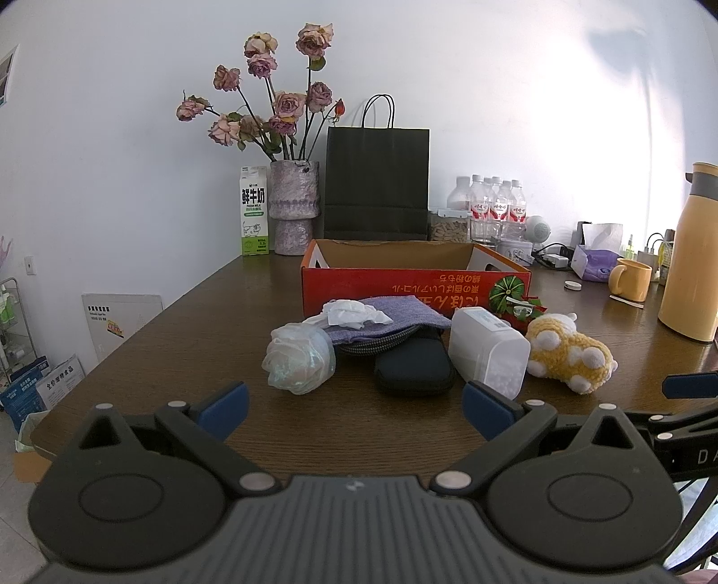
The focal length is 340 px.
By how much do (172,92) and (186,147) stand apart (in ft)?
0.67

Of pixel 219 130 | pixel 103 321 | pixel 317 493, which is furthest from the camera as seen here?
pixel 103 321

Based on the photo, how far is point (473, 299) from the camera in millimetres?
450

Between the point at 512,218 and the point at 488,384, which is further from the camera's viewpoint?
the point at 512,218

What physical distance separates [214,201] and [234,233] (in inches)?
4.56

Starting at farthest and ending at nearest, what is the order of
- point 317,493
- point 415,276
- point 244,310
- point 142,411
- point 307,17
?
point 307,17
point 244,310
point 415,276
point 142,411
point 317,493

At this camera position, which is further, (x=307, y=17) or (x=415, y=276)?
(x=307, y=17)

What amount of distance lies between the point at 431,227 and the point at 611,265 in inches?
19.48

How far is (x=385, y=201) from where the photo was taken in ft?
2.57

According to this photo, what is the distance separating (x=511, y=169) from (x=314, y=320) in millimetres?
819

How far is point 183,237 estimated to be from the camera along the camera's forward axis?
0.93m

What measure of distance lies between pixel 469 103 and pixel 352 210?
18.56 inches

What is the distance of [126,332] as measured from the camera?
102.9cm

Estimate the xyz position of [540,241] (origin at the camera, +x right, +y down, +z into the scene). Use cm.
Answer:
(53.0, -16.8, 85.4)

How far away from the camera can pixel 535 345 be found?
11.82 inches

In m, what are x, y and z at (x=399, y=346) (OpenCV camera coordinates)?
(0.042, 0.044, 0.321)

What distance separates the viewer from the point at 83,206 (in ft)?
2.90

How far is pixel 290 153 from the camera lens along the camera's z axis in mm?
760

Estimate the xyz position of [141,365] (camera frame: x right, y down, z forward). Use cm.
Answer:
(-24.4, 7.3, 31.9)

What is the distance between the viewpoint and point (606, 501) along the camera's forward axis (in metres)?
0.04

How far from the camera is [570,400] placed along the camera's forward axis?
0.27 meters

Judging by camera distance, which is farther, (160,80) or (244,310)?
(160,80)

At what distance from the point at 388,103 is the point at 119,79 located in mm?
924
